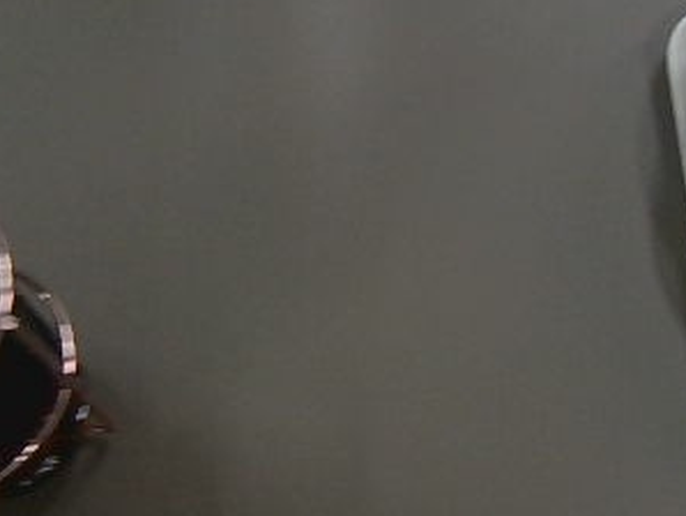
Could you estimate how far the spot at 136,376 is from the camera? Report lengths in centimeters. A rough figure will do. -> Estimated at 43cm.
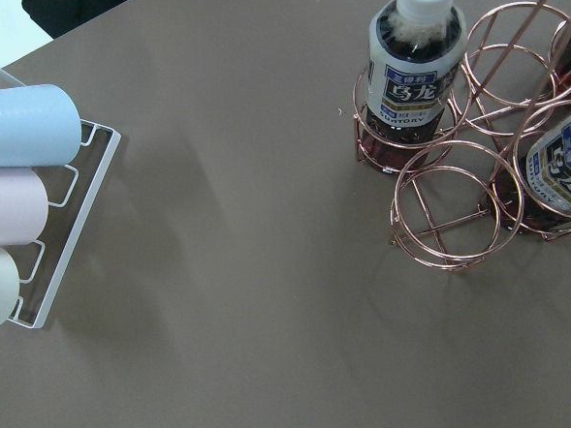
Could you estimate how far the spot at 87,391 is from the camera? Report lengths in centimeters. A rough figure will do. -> Estimated at 45cm.
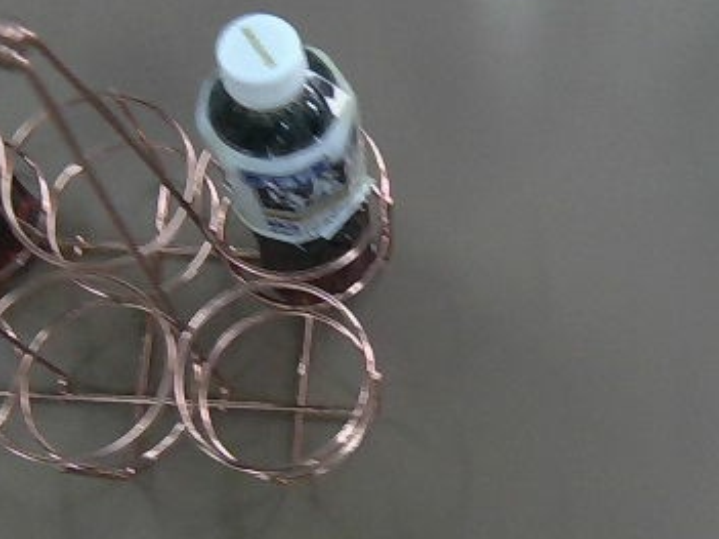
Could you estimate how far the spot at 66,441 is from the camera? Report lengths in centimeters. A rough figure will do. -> Estimated at 56cm.
